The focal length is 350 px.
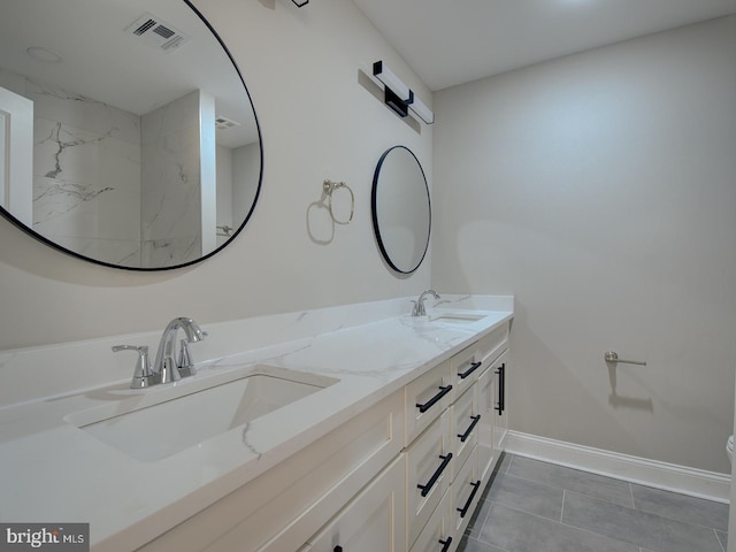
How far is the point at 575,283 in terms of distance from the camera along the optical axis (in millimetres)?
2137

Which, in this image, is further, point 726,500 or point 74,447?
point 726,500

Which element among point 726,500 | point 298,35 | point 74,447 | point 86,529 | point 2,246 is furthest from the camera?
point 726,500

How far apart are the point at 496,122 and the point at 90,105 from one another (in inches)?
90.5

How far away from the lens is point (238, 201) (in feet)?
3.74

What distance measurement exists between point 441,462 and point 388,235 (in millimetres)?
1211

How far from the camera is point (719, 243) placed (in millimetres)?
1808

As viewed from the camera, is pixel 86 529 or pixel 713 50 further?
pixel 713 50

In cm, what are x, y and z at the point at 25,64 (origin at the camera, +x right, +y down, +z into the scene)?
(-71, -44, 72)

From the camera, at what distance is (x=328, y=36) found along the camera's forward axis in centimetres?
157

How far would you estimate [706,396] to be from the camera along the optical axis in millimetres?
1833

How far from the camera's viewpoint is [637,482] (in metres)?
1.95

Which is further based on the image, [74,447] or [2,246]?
[2,246]

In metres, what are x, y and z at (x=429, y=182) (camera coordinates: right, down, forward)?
(0.46, -0.70, 2.60)

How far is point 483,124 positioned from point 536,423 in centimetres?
204

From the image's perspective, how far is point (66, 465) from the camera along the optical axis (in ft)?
1.59

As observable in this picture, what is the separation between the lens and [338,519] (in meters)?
0.67

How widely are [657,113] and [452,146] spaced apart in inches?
46.0

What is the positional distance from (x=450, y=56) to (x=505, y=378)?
2062 mm

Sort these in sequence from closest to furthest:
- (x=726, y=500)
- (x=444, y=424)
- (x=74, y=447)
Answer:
(x=74, y=447)
(x=444, y=424)
(x=726, y=500)

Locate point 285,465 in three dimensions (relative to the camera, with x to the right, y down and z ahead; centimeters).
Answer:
(-13, 31, 56)

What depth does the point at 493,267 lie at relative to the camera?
2.38 m

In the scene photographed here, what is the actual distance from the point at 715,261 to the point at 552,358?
3.15 ft
